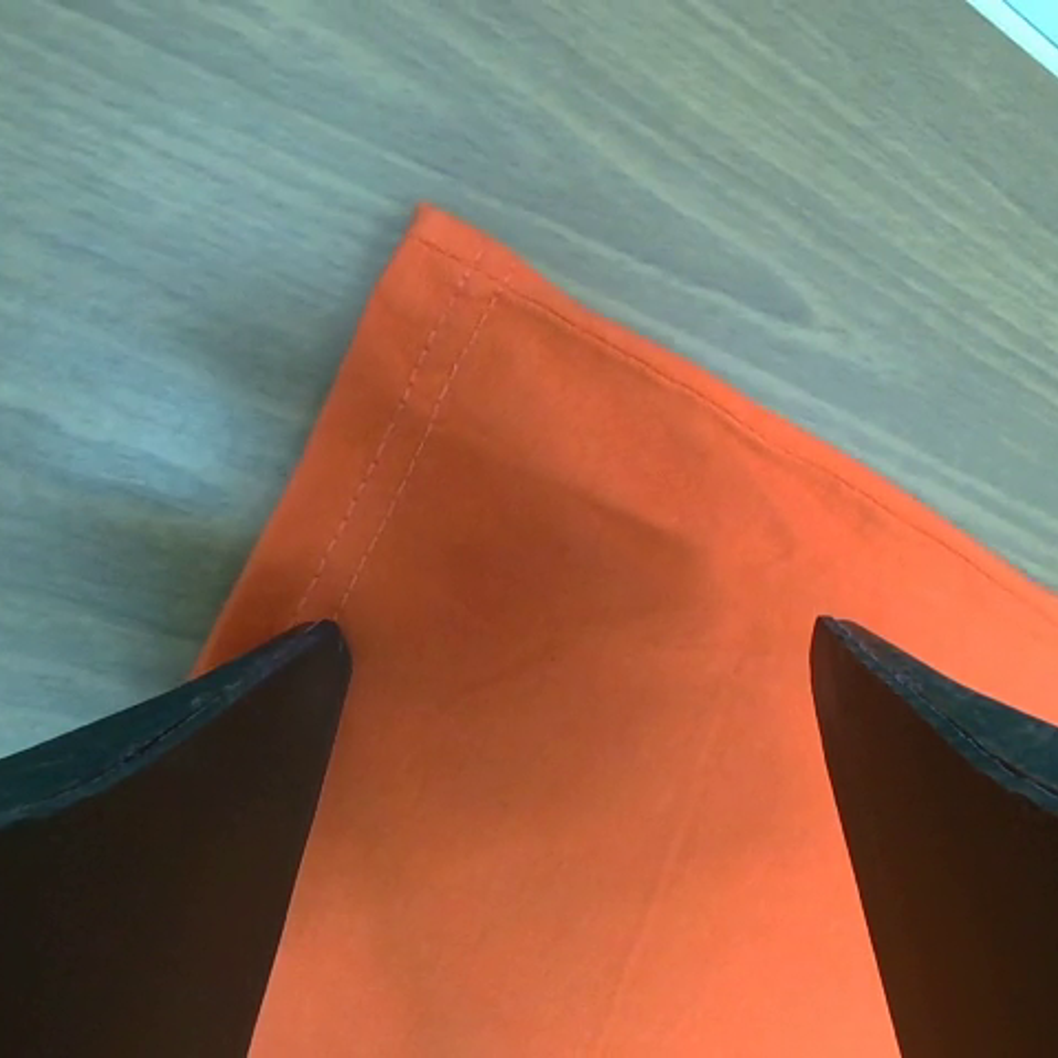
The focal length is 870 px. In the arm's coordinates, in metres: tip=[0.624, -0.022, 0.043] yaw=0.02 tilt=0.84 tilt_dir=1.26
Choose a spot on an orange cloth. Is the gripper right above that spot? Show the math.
Orange cloth: pixel (576, 556)
Where the gripper would land: (550, 618)
Error right in the picture ≈ 0.005 m
Error up in the picture ≈ 0.011 m
Picture right, in the arm's axes = (cos(yaw), sin(yaw)) = (cos(0.02), sin(0.02)) = (1.000, 0.020)
Picture up, in the arm's axes = (-sin(yaw), cos(yaw)) = (-0.020, 1.000)
Move = error right * picture right + error up * picture up = 0.005 * (1.000, 0.020) + 0.011 * (-0.020, 1.000) = (0.005, 0.011) m
Target = tip + move = (0.624, -0.022) + (0.005, 0.011) = (0.629, -0.011) m
Distance to move = sqrt(0.005^2 + 0.011^2) = 0.012 m
Lined up (within 0.02 m)? 0.012 < 0.02, so yes
